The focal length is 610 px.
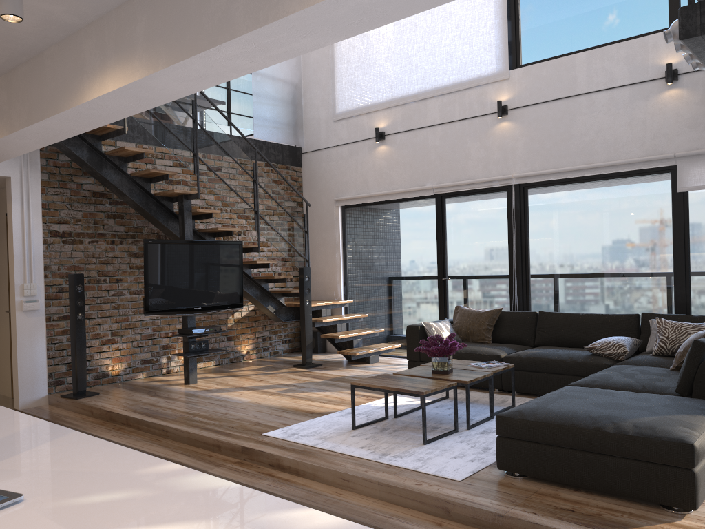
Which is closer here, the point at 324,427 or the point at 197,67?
the point at 197,67

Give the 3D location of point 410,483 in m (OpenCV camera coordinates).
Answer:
(0.32, 1.14, 3.31)

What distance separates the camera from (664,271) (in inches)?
230

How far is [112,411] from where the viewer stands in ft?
17.3

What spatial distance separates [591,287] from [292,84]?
4965mm

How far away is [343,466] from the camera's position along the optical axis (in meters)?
3.63

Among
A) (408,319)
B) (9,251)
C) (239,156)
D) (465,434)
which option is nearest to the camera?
(465,434)

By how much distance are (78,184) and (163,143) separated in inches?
43.5

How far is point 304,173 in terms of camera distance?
8.84 m

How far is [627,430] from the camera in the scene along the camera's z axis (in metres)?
2.97

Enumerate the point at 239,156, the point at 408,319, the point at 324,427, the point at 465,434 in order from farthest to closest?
1. the point at 408,319
2. the point at 239,156
3. the point at 324,427
4. the point at 465,434

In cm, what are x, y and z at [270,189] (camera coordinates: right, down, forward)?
(-95, -99, 713)

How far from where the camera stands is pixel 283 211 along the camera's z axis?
7.28 meters

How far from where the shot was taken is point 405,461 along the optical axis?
3.68 metres

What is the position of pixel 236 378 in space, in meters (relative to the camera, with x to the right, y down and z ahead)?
(-1.28, 1.15, 6.73)

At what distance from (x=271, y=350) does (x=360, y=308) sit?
4.41ft

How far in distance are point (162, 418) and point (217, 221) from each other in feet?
10.9

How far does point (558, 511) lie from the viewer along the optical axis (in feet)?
9.48

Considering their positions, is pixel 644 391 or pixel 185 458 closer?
pixel 644 391

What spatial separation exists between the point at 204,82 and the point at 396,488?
2437mm

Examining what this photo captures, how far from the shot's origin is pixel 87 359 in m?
6.43

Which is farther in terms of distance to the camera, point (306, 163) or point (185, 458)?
point (306, 163)

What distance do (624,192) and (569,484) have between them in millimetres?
3814
